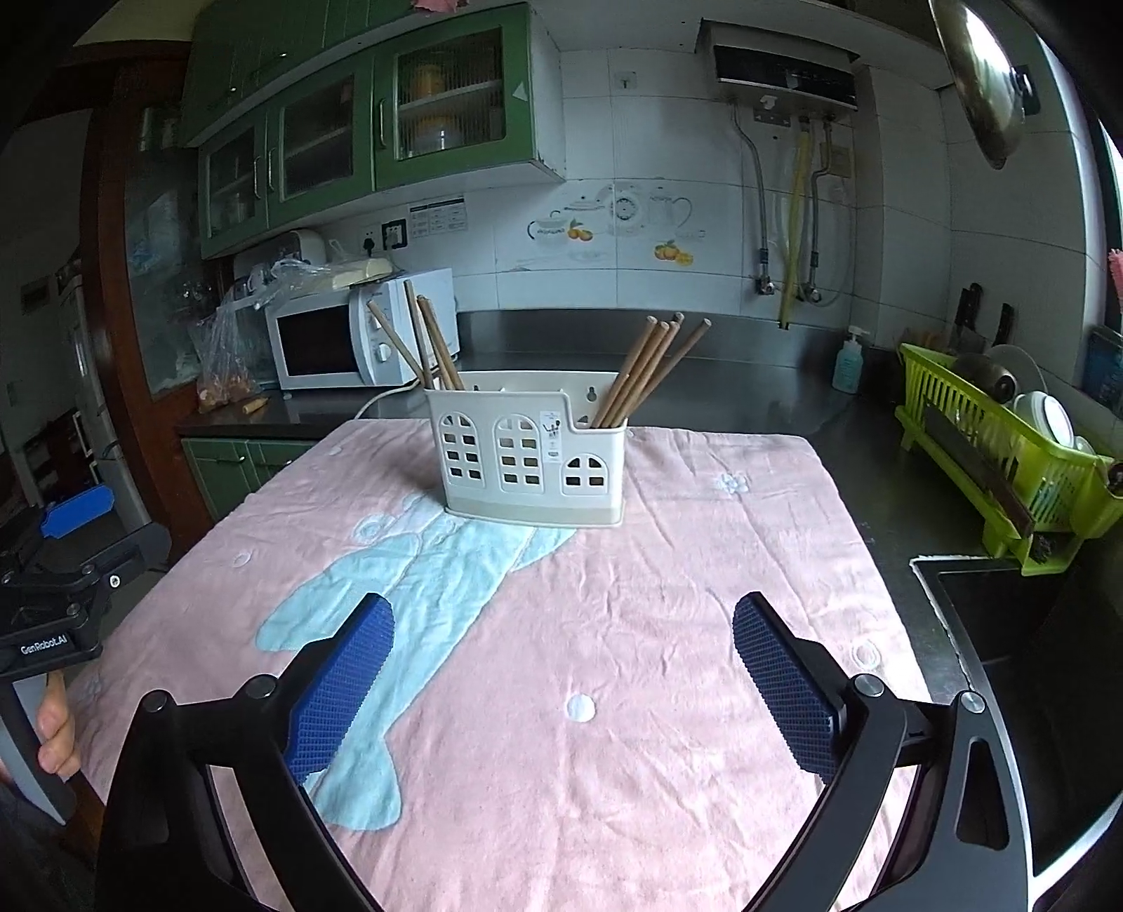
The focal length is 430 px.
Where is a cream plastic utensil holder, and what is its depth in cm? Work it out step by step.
Location: (520, 451)
Opposite edges: (437, 448), (623, 448)
Size in pixels = 623 - 437 = 186 px
Real size: about 18.9 cm
Distance from the camera = focal length * real size / size in pixels = 430 * 18.9 / 186 = 43.7 cm
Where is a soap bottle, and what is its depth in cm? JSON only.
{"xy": [848, 365], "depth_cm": 84.2}
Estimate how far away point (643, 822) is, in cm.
18.8
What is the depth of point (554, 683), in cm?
28.3
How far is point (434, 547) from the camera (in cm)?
42.1
